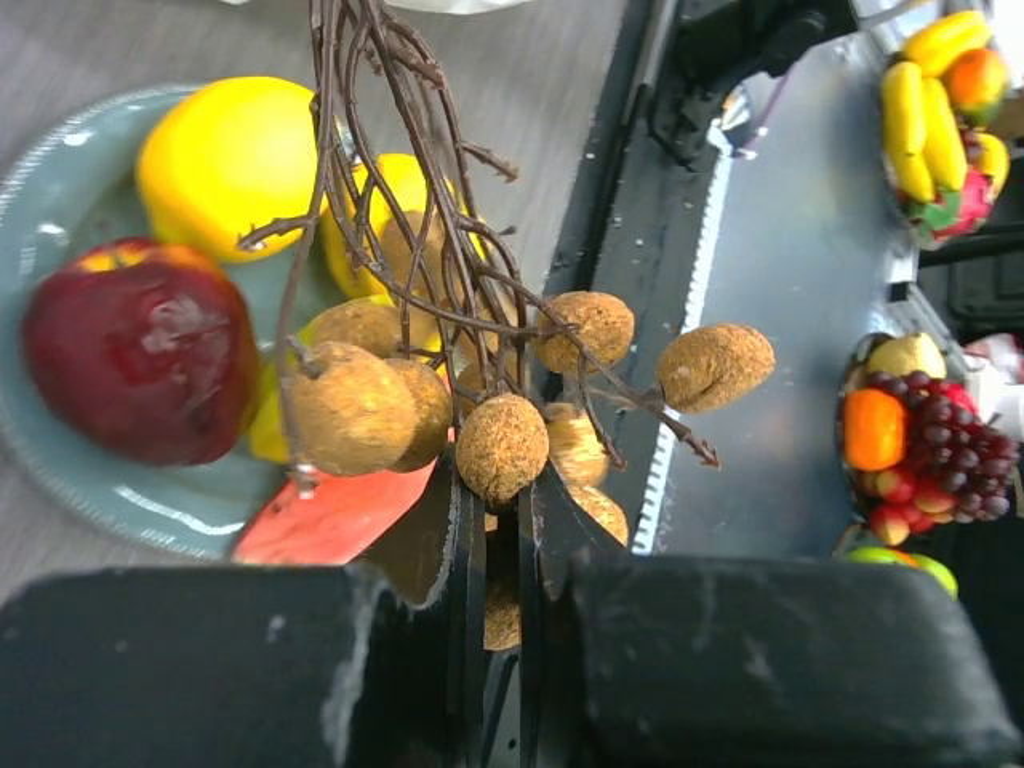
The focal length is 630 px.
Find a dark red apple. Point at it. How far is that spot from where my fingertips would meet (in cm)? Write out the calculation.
Where the fingertips would meet: at (499, 464), depth ≈ 14.9 cm
Dark red apple: at (146, 354), depth ≈ 20.8 cm
Ahead = object depth - fingertip depth = 20.8 - 14.9 = 5.9 cm
Right of the fingertips ≈ -11.9 cm
Down from the fingertips ≈ -2.9 cm
Distance = √(ahead² + right² + down²) = √(5.9² + (-11.9)² + (-2.9)²) = 13.6 cm
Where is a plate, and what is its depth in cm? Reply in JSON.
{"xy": [64, 210], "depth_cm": 24.7}
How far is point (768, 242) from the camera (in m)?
0.629
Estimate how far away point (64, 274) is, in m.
0.210
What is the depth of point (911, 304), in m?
0.812
